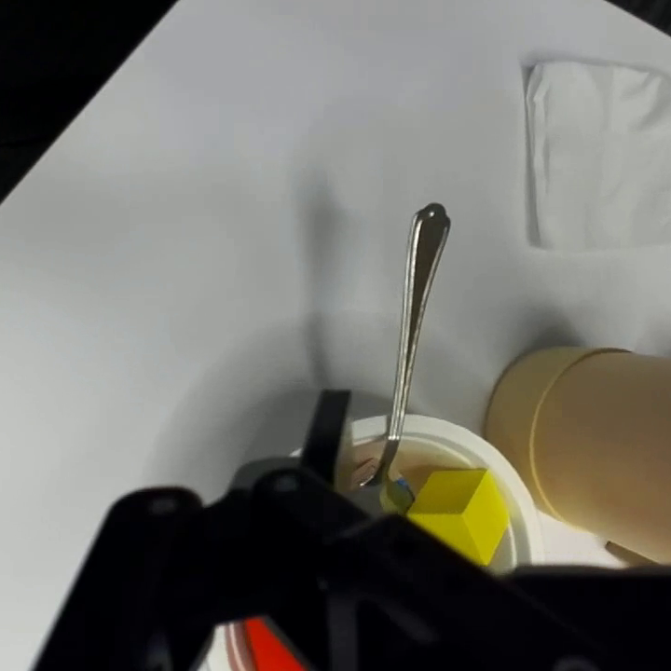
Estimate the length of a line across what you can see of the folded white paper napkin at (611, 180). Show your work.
Physical span ≈ 10.5 cm
Edges: (608, 62), (613, 250)
Span in the image = √((613 − 608)² + (250 − 62)²) = 188 px
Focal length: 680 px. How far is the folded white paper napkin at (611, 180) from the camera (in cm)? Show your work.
Distance from the camera = focal length × physical span ÷ span in the image = 680 × 10.5 ÷ 188 = 38.0 cm
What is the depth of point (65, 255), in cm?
29.0
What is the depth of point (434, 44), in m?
0.35
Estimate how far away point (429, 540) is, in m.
0.09
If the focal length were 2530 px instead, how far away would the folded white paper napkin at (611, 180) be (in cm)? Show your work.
Distance from the camera = focal length × physical span ÷ span in the image = 2530 × 10.5 ÷ 188 = 141.3 cm
